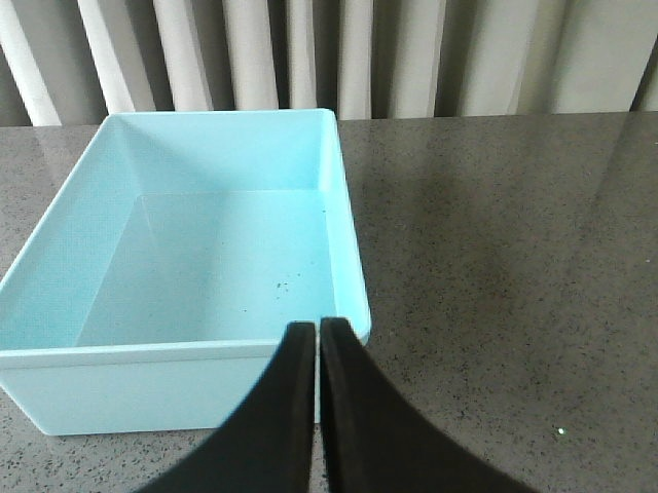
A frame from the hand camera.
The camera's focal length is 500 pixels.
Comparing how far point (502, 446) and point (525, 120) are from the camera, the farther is point (525, 120).
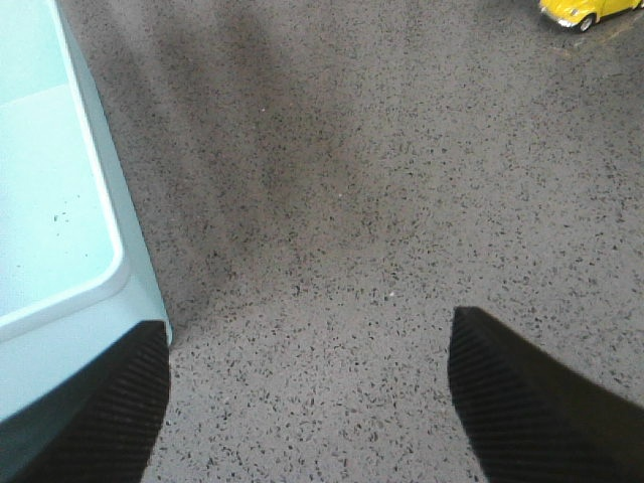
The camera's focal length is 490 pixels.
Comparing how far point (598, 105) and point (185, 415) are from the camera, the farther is point (598, 105).
